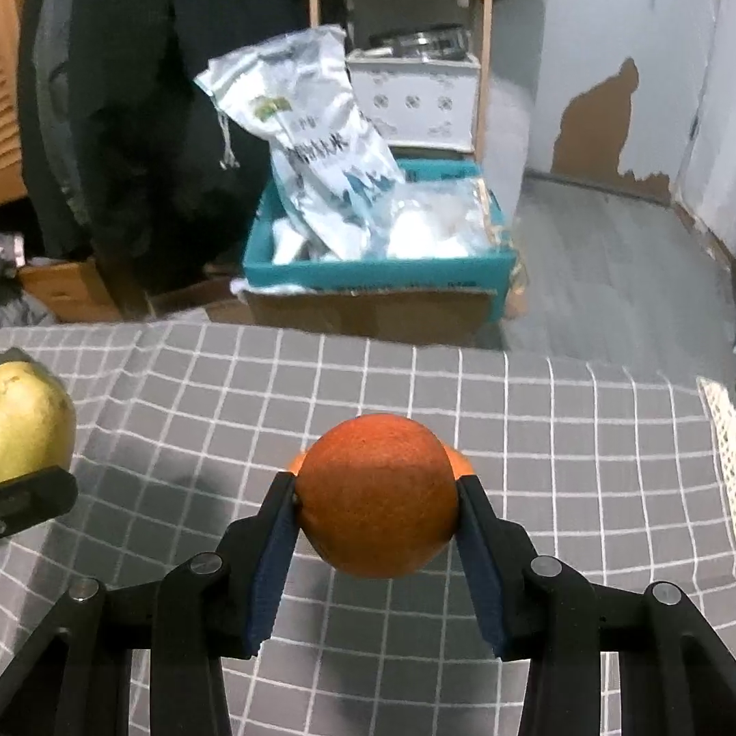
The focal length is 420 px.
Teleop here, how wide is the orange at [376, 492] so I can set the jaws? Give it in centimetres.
4.0 cm
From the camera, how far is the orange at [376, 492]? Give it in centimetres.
9.7 cm
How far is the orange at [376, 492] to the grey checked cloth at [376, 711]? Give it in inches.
8.4 in
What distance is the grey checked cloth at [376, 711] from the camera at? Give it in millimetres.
207 mm
